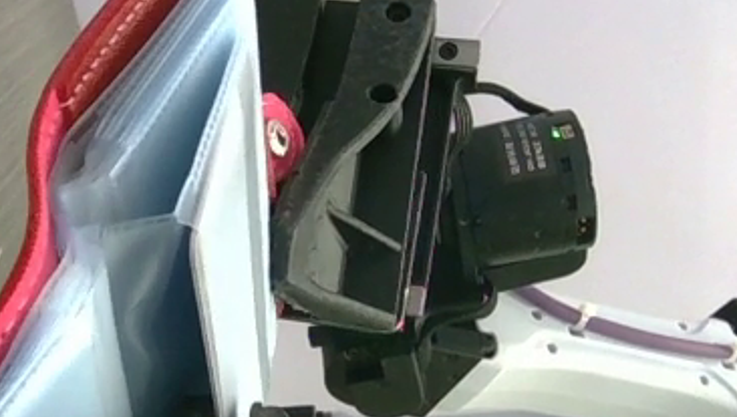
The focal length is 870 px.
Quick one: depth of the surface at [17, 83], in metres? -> Approx. 0.542 m
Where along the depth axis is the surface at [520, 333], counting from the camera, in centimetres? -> Approx. 42.6 cm
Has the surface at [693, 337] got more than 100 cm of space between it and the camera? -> No
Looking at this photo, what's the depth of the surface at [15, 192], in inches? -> Approx. 19.9 in
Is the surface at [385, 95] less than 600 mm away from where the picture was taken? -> Yes
